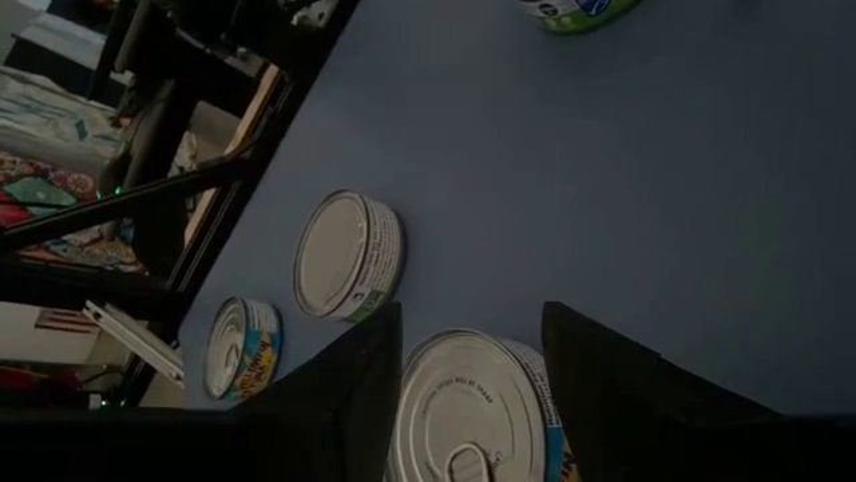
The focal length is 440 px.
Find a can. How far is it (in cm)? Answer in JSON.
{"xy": [349, 260], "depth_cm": 26.4}
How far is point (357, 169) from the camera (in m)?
0.349
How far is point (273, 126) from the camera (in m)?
0.479
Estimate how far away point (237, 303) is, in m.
0.366
